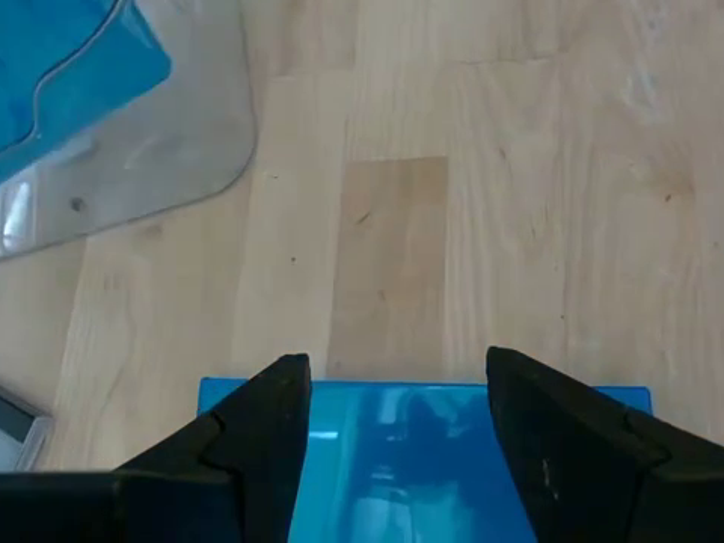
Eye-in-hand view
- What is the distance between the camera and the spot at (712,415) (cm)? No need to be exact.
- 16 centimetres
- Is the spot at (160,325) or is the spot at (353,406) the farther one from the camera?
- the spot at (160,325)
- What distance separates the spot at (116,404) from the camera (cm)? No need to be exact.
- 22 centimetres
